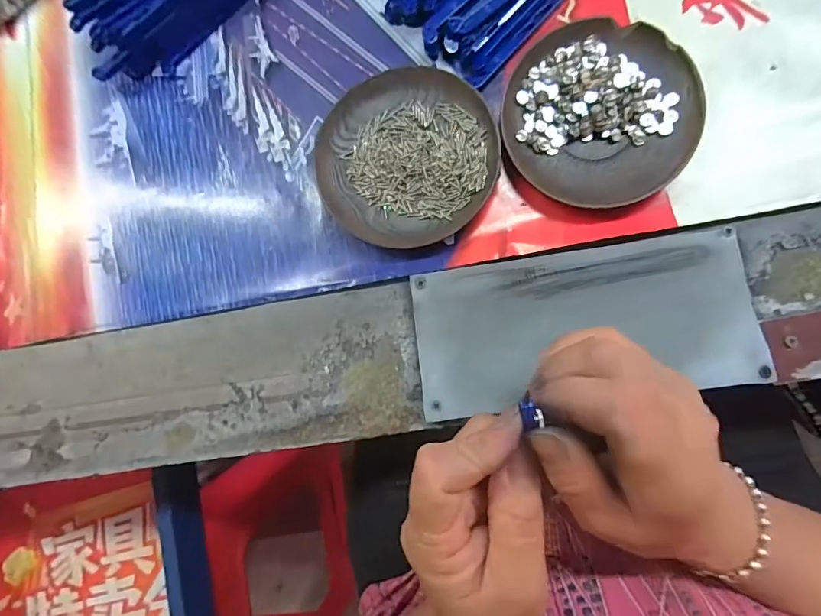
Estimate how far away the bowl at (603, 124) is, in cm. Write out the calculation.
Endpoints: (501, 112), (705, 112)
Physical size: about 12.7 cm
Size in the image = 705 - 501 = 204 px
Focal length: about 450 px
Depth = focal length * physical size / size in the image = 450 * 12.7 / 204 = 28.0 cm
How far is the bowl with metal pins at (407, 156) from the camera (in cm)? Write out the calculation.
Endpoints: (313, 156), (501, 156)
Physical size: about 12.3 cm
Size in the image = 501 - 313 = 188 px
Depth = focal length * physical size / size in the image = 450 * 12.3 / 188 = 29.4 cm
